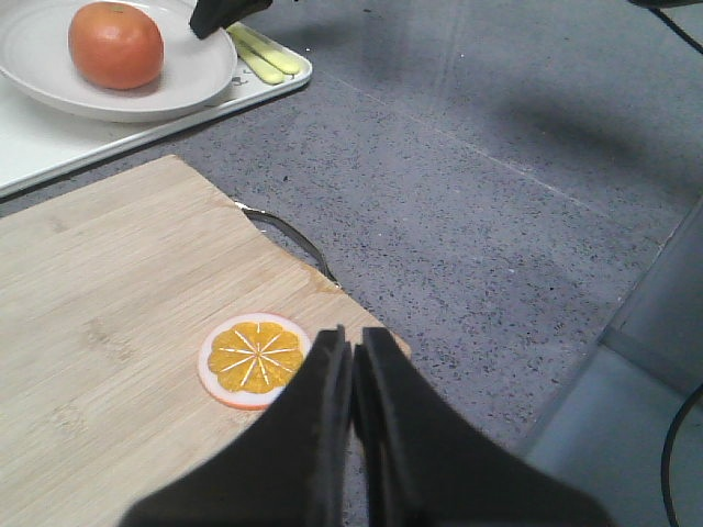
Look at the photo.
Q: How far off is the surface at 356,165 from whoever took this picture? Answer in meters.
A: The surface at 356,165 sits about 0.446 meters away.
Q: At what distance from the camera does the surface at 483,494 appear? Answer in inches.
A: Roughly 2.4 inches.
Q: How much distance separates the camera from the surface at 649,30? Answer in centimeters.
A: Its depth is about 73.8 centimeters.
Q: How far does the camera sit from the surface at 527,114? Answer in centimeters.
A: It's roughly 53.5 centimeters from the lens.
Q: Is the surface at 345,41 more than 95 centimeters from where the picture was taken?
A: No.
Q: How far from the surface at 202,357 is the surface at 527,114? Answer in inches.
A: ~15.9 inches
